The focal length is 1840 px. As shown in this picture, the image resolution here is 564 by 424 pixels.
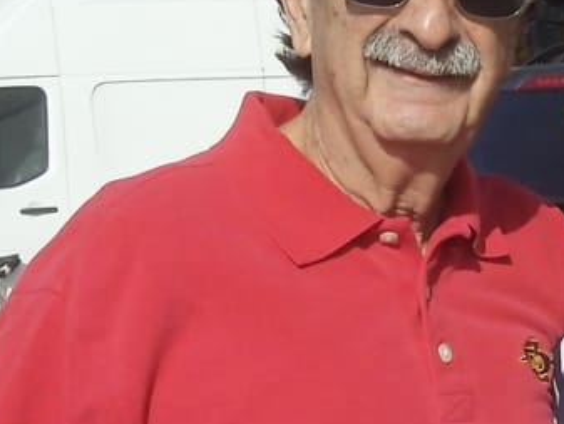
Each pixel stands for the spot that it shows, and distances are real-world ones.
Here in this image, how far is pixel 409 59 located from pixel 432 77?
39 millimetres

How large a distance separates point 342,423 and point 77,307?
33 cm

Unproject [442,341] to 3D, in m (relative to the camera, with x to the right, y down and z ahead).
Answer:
(0.20, 0.16, 2.24)

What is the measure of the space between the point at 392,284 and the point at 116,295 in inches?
14.6

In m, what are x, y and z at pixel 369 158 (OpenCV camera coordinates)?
(0.11, -0.07, 2.31)

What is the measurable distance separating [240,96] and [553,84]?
5.33 meters

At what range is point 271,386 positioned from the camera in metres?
2.08

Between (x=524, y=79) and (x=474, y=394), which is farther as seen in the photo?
(x=524, y=79)

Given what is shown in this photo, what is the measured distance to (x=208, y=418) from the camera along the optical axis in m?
2.05

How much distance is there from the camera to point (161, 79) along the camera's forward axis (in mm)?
11233

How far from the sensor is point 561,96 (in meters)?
5.94

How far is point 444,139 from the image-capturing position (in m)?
2.31

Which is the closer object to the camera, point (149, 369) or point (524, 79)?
point (149, 369)

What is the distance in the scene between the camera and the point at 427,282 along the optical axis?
2305 millimetres

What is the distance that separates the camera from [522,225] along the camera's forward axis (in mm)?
2570

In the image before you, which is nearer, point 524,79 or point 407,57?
point 407,57

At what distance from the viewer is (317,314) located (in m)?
2.14

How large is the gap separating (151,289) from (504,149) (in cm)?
401

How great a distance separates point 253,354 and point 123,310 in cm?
15

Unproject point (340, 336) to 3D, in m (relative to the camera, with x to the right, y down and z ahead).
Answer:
(0.07, 0.14, 2.14)

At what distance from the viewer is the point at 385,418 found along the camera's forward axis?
213 cm
